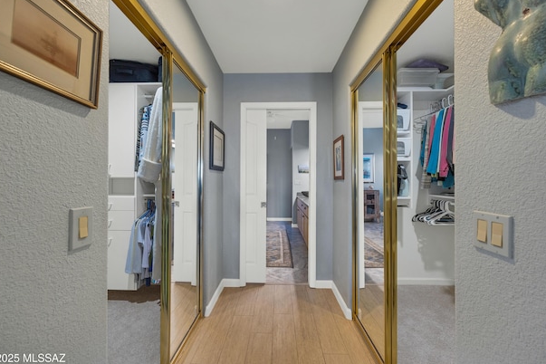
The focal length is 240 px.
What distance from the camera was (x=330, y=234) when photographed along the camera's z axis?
2.88 meters

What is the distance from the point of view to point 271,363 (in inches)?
66.5

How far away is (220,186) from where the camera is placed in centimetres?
279

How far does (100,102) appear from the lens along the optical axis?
88cm

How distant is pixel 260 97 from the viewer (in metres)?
2.93

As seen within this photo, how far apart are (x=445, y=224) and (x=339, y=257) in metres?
1.03

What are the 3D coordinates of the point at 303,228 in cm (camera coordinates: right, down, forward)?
(61, 92, 479)

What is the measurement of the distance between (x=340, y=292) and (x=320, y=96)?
2.20m

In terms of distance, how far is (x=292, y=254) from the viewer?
13.5 ft

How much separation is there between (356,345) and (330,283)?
3.25 ft

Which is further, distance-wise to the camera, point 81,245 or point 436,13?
point 436,13

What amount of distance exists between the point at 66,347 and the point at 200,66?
2.04 meters

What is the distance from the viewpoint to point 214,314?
7.60ft

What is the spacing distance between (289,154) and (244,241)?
14.6 feet

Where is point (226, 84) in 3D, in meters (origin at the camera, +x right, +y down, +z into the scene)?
(-0.55, -1.17, 2.95)

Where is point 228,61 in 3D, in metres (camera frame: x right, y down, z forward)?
(-0.48, -1.31, 2.65)

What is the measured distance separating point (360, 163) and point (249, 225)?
61.6 inches

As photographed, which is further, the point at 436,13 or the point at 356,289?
the point at 356,289

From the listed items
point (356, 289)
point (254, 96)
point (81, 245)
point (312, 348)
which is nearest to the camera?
point (81, 245)

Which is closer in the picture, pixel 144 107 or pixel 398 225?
pixel 144 107

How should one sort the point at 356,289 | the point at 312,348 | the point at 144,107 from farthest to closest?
the point at 356,289 > the point at 312,348 > the point at 144,107

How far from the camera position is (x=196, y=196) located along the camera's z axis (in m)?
2.16

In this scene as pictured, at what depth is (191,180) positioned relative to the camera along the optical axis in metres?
2.07
